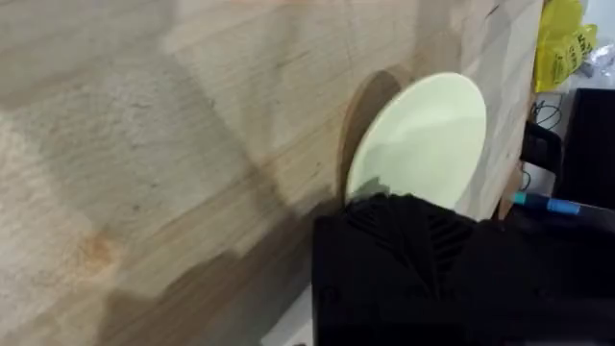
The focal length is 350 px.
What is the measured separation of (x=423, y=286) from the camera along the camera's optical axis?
131mm

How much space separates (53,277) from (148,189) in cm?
3.1

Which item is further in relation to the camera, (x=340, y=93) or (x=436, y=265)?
(x=340, y=93)

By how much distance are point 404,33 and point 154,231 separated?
0.591ft

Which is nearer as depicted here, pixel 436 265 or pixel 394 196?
pixel 436 265

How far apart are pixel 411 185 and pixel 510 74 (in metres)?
0.401

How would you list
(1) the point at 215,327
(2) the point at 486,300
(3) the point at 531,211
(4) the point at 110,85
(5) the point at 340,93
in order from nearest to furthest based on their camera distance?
(4) the point at 110,85, (2) the point at 486,300, (1) the point at 215,327, (5) the point at 340,93, (3) the point at 531,211

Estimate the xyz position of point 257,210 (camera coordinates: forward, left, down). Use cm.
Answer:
(13.9, 1.9, 1.4)

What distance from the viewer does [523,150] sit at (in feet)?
3.905

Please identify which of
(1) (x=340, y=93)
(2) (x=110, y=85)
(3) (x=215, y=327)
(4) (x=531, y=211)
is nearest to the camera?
(2) (x=110, y=85)

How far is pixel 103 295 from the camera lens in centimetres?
9.7

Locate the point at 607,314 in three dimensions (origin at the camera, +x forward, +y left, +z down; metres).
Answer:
(0.104, -0.090, 0.041)

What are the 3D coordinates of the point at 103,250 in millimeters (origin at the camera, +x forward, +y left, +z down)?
(95, 54, 20)

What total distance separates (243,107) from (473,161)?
0.507 ft

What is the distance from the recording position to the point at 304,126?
152 mm

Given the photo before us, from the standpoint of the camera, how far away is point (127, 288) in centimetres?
10.2

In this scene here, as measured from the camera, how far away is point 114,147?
0.092 meters

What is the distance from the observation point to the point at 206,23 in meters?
0.106

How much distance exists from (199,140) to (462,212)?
38.2 cm

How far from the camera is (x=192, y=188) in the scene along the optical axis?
11.3 centimetres

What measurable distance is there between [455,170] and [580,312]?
0.116 m

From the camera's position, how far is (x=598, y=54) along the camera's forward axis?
1.717 m

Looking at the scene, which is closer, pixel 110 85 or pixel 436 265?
pixel 110 85
